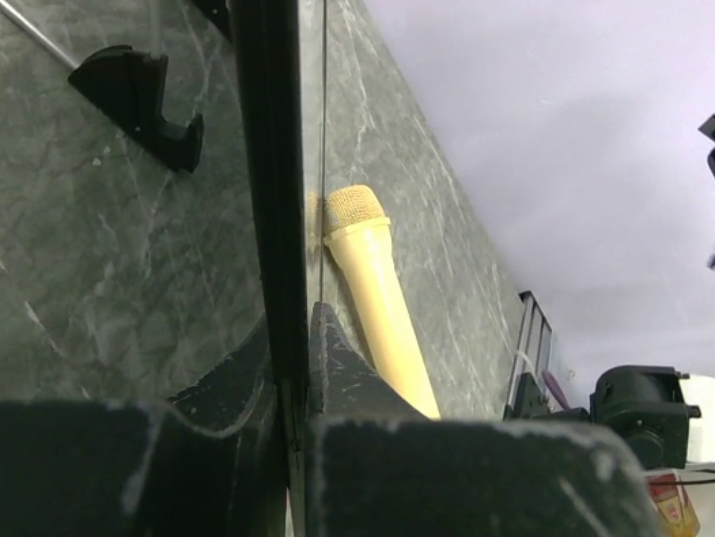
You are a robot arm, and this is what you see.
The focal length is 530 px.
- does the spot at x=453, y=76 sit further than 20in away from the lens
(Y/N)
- Y
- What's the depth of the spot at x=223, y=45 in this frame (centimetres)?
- Around 37.6cm.
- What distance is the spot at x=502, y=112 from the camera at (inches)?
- 28.3in or so.
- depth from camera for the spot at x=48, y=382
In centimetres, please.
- 19.6cm.
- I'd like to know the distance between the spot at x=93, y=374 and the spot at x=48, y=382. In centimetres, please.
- They're about 1.9cm apart.
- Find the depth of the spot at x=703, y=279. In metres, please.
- It's 0.722m away.
